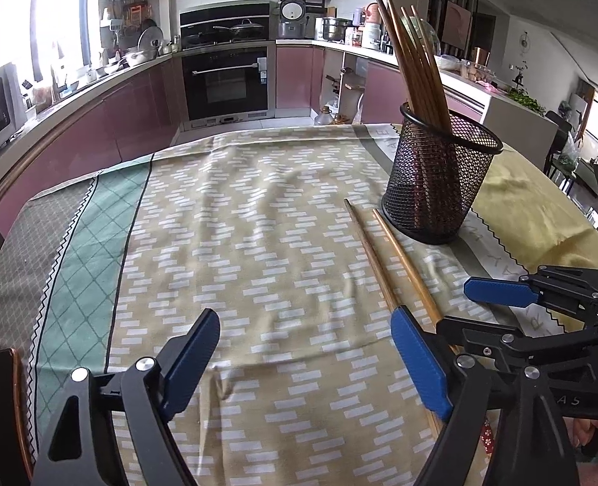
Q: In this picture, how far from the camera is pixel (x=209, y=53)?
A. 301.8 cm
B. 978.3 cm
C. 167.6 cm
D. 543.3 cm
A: C. 167.6 cm
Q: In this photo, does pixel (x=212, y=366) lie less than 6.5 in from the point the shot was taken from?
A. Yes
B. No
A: A. Yes
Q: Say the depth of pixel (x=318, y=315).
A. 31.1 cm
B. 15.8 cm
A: B. 15.8 cm
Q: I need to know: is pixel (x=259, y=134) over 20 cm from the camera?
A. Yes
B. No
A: A. Yes
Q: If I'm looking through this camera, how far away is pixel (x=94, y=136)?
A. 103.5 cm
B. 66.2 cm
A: B. 66.2 cm
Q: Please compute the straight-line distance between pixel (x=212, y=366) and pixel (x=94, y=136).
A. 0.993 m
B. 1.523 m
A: A. 0.993 m
